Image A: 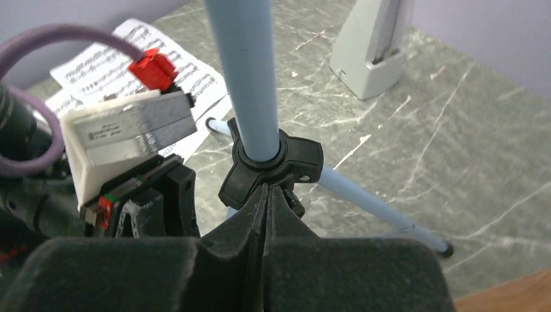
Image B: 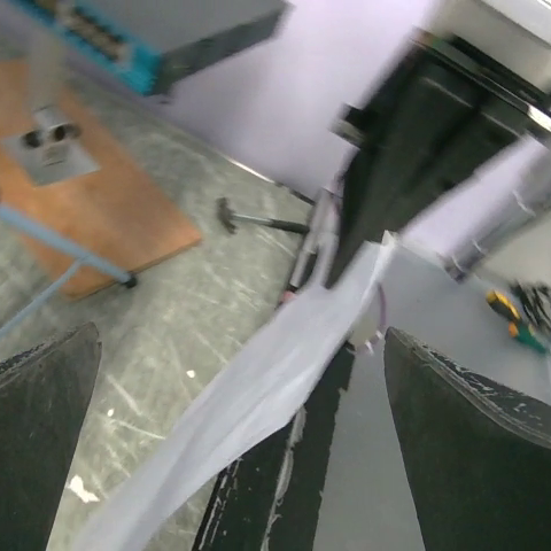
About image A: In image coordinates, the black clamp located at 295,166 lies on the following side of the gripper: right.
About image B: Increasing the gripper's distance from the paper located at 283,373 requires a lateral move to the left.
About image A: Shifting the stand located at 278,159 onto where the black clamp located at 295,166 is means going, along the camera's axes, 1.0 cm right, 0.4 cm down and 0.4 cm forward.
